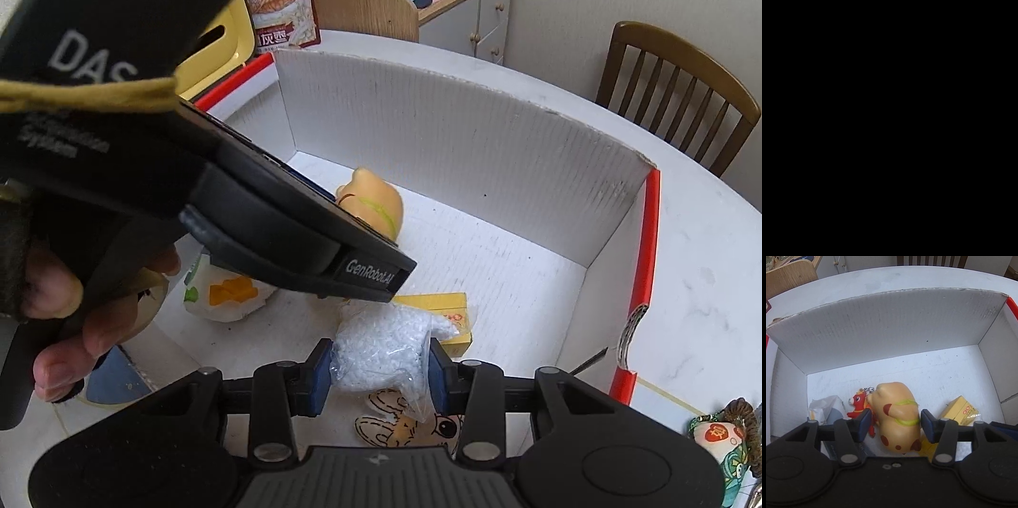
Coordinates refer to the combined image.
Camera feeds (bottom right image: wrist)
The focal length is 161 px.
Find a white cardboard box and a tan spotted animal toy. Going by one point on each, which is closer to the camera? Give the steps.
White cardboard box: at (890, 331), depth ≈ 17.4 cm
Tan spotted animal toy: at (898, 418), depth ≈ 13.6 cm
Depths: 13.6 < 17.4
Answer: tan spotted animal toy
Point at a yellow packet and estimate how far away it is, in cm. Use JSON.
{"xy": [961, 411], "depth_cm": 16.2}
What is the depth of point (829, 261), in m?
0.435
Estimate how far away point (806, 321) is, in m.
0.131
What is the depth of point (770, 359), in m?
0.123
